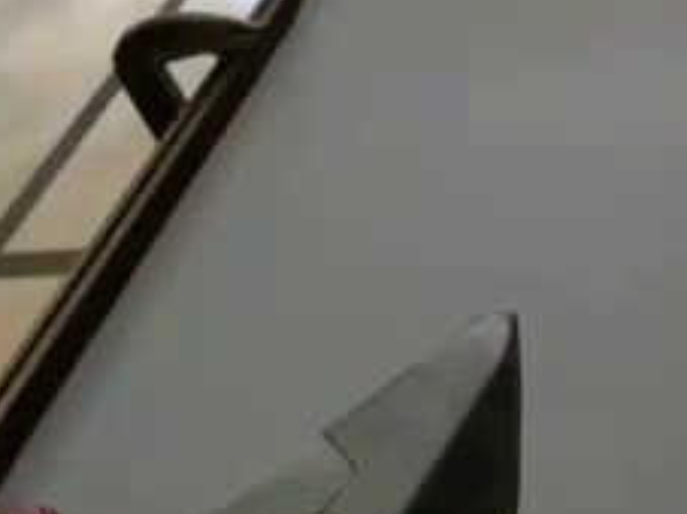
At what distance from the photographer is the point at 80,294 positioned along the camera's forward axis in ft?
1.763

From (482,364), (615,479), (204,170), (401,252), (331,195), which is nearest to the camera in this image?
(482,364)

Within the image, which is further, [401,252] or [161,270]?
[161,270]

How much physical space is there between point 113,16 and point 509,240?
2582mm

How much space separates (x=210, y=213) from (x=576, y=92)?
0.212m

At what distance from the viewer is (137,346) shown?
51.4cm

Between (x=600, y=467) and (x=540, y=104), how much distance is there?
23.3 centimetres

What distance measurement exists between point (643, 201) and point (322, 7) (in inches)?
12.83

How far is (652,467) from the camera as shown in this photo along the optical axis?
13.86 inches

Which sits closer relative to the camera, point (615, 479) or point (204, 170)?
point (615, 479)

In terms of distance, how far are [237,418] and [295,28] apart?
325 mm

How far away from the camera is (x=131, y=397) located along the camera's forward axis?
0.489 metres

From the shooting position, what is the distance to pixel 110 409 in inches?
19.29

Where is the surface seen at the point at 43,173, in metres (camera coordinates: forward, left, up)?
(2.377, 0.643, 0.191)

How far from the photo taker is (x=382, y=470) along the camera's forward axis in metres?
0.071

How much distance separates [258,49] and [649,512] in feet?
1.396

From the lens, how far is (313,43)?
2.164 ft

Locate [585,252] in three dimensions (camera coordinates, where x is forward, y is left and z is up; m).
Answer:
(0.439, -0.110, 0.002)

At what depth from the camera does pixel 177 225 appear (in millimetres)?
574

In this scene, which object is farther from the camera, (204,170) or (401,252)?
(204,170)

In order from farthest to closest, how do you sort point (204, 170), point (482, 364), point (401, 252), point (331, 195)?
point (204, 170) > point (331, 195) > point (401, 252) > point (482, 364)

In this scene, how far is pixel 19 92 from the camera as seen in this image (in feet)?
8.933

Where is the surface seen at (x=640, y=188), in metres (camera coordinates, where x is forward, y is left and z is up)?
(0.452, -0.141, 0.032)
